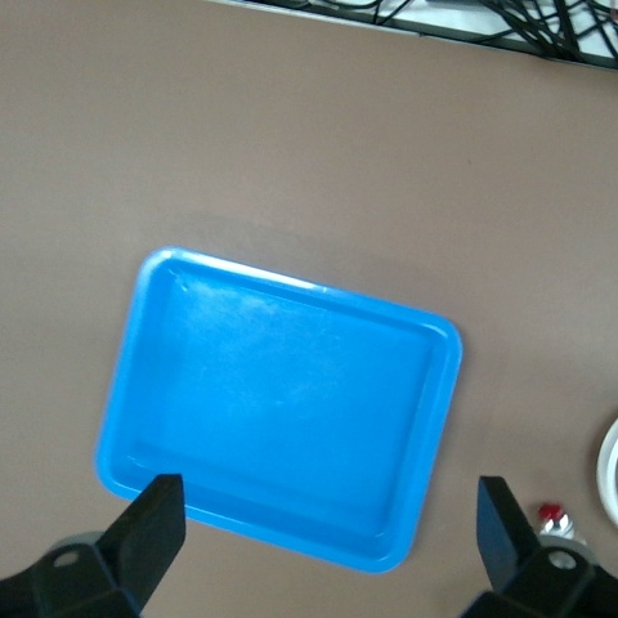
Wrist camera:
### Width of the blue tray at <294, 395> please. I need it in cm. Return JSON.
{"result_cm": 33.6}

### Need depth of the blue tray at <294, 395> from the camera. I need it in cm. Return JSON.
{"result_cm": 52.4}

